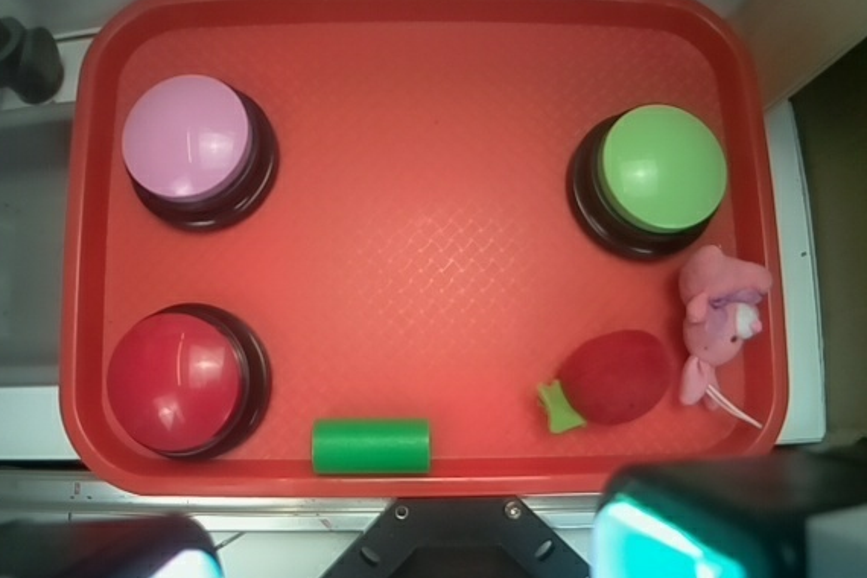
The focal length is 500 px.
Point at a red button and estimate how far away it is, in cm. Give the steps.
Pixel: (175, 379)
Edges: (138, 442), (208, 324)
Size in pixels = sqrt((208 - 138)^2 + (442 - 324)^2) = 137 px
Real size ≈ 6.8 cm
Depth = focal length * real size / size in pixels = 500 * 6.8 / 137 = 24.8 cm
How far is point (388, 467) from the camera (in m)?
0.258
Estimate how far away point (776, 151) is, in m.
0.301
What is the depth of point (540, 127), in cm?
29.4
